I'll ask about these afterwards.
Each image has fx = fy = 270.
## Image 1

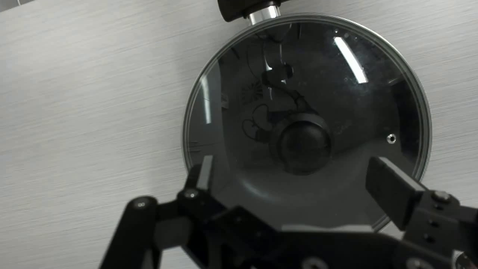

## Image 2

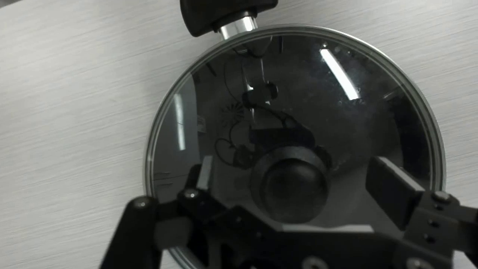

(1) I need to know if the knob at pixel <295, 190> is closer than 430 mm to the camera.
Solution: yes
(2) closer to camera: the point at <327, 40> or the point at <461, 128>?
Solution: the point at <327, 40>
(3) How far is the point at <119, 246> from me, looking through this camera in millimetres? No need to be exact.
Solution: 88 mm
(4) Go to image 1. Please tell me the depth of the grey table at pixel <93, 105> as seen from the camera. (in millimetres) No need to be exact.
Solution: 428 mm
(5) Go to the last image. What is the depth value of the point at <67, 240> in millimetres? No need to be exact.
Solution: 381 mm
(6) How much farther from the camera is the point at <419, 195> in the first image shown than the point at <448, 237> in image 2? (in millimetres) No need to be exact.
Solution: 33 mm
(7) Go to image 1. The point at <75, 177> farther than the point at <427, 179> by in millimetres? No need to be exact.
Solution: 72 mm
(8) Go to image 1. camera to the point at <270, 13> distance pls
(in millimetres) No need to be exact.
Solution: 279 mm
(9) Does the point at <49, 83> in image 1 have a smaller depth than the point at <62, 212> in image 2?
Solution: no
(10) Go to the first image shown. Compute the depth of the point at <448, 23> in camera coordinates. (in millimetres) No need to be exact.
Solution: 349 mm
